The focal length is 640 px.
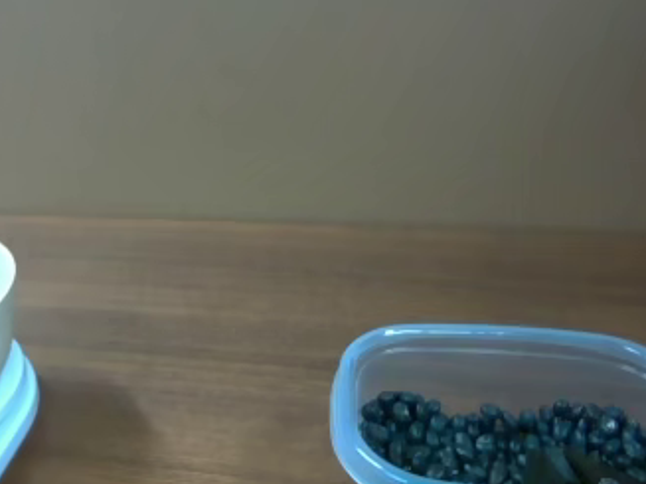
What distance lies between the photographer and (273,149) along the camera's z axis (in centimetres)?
60.6

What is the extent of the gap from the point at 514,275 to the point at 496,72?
0.174 metres

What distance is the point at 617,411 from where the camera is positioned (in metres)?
0.332

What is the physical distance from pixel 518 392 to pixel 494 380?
0.043 feet

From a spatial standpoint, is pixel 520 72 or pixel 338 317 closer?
pixel 338 317

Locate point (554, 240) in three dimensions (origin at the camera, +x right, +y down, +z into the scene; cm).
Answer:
(20.5, -0.2, 61.4)

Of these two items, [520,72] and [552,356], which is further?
[520,72]

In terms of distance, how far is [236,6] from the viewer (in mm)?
551

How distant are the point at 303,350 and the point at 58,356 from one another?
0.559 feet

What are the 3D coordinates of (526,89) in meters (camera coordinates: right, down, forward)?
(0.171, -0.130, 0.578)

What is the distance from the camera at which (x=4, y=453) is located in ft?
1.044

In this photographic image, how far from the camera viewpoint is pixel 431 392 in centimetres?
34.6

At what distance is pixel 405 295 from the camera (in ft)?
1.699

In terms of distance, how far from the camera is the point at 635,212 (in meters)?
0.625

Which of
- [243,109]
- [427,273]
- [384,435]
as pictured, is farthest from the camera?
[243,109]

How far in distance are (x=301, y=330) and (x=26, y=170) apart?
353 mm

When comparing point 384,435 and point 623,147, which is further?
point 623,147

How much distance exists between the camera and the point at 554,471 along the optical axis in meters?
0.095

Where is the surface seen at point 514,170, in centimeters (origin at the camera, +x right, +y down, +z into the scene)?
(17.0, -6.4, 61.0)

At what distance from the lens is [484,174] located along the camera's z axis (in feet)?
2.008

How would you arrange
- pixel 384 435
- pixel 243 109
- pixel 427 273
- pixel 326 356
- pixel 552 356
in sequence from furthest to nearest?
pixel 243 109
pixel 427 273
pixel 326 356
pixel 552 356
pixel 384 435

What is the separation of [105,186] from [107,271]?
0.125 meters

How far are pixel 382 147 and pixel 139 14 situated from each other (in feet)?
0.822
